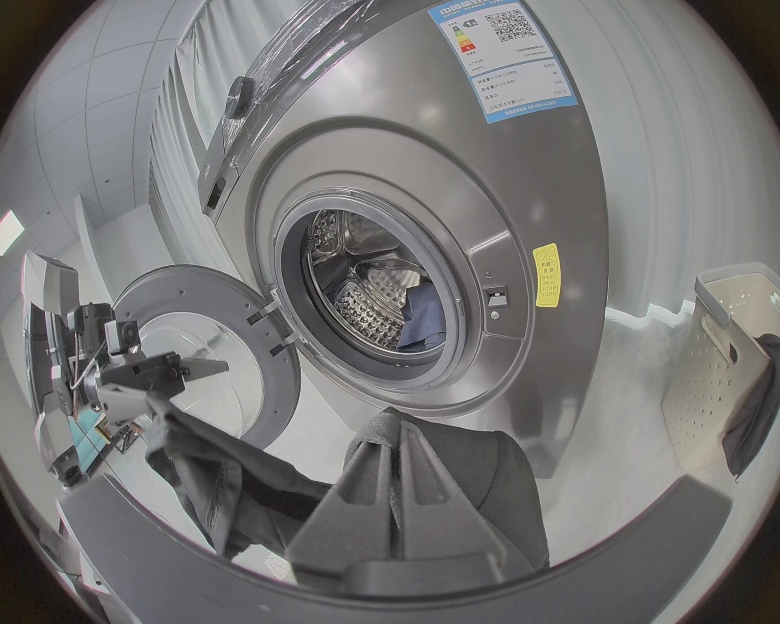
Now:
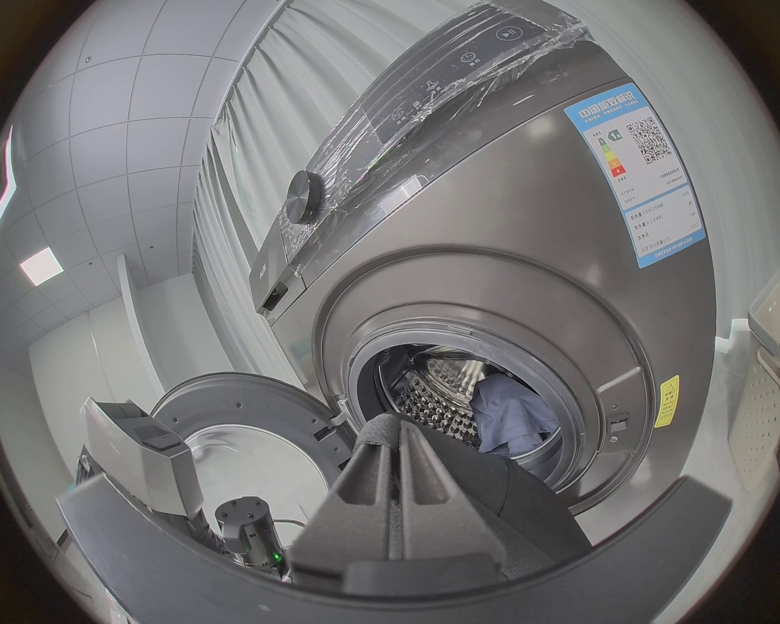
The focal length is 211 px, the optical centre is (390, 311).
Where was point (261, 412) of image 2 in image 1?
[201, 299]
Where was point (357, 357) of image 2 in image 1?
[278, 235]
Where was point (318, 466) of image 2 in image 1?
[252, 351]
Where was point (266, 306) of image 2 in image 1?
[210, 205]
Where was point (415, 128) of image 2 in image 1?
[315, 36]
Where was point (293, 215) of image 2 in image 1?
[229, 112]
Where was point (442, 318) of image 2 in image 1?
[336, 186]
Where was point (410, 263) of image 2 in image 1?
[311, 140]
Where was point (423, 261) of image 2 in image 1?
[320, 137]
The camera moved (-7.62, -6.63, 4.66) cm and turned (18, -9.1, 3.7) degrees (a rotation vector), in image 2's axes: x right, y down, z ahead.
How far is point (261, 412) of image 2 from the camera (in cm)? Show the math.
In image 1: (201, 299)
Lens distortion: too large to triangulate
Depth ~ 28.9 cm
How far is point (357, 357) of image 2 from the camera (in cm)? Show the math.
In image 1: (278, 235)
Lens distortion: too large to triangulate
Depth ~ 26.9 cm
